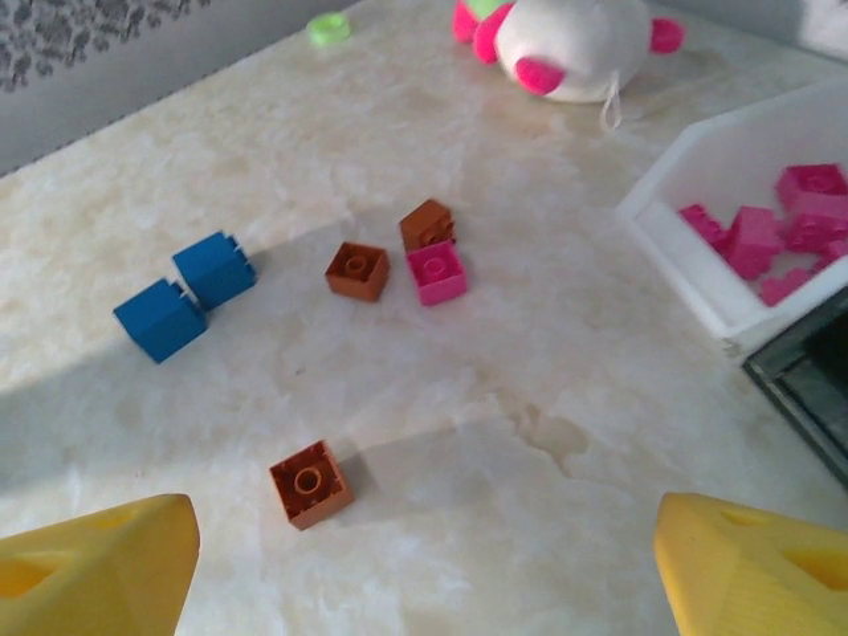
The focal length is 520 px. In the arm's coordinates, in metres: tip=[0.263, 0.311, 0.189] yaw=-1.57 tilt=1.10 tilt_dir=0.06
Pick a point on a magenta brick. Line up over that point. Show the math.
Magenta brick: at (437, 274)
Where the gripper would land: below the picture
Gap right in the picture ≈ -0.008 m
Gap up in the picture ≈ 0.196 m
Picture right, in the arm's axes = (cos(yaw), sin(yaw)) = (cos(-1.57), sin(-1.57)) = (0.001, -1.000)
Picture up, in the arm's axes = (-sin(yaw), cos(yaw)) = (1.000, 0.001)
Move = gap right × picture right + gap up × picture up = -0.008 × (0.001, -1.000) + 0.196 × (1.000, 0.001) = (0.196, 0.008) m
New position = tip + move = (0.263, 0.311) + (0.196, 0.008) = (0.459, 0.319) m
Length of the move = √(0.196² + 0.008²) = 0.196 m
Lined up before the move (within 0.02 m)? 0.196 ≥ 0.02, so no
